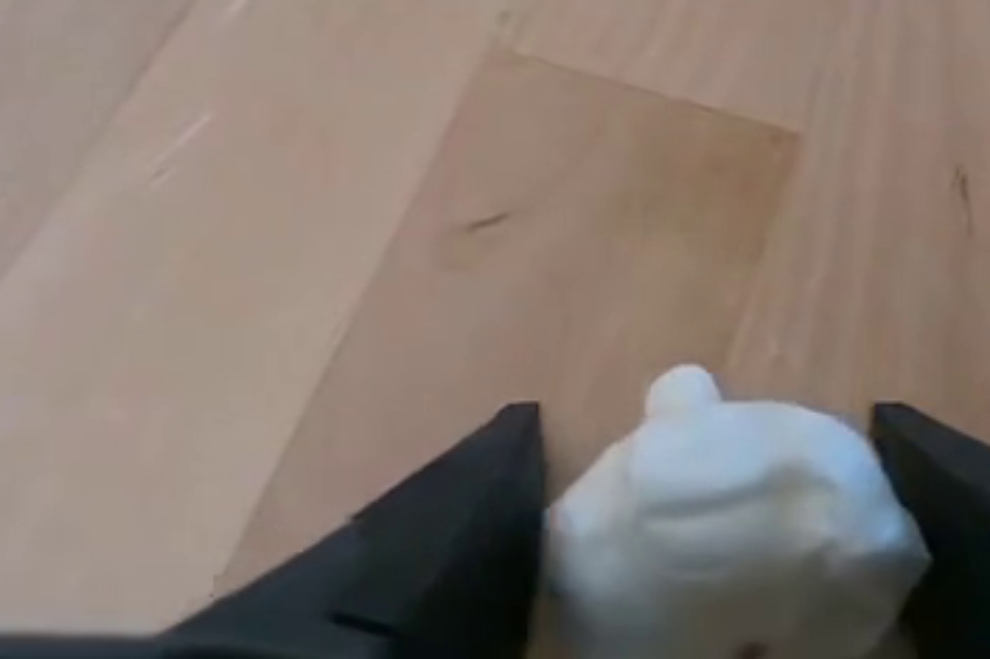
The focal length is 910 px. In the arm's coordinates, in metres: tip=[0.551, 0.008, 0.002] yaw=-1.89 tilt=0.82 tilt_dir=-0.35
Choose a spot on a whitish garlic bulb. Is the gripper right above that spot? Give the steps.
Whitish garlic bulb: pixel (733, 553)
Spot straight below the gripper: (708, 461)
Error right in the image ≈ -0.002 m
Error up in the image ≈ -0.016 m
Image right, in the arm's axes = (cos(yaw), sin(yaw)) = (cos(-1.89), sin(-1.89)) = (-0.314, -0.949)
Image up, in the arm's axes = (-sin(yaw), cos(yaw)) = (0.949, -0.314)
Move = error right · image right + error up · image up = -0.002 · (-0.314, -0.949) + (-0.016) · (0.949, -0.314) = (-0.015, 0.007) m
Target = tip + move = (0.551, 0.008) + (-0.015, 0.007) = (0.536, 0.015) m
Length of the move = √((-0.015)² + 0.007²) = 0.017 m
Lined up (within 0.02 m)? 0.017 < 0.02, so yes
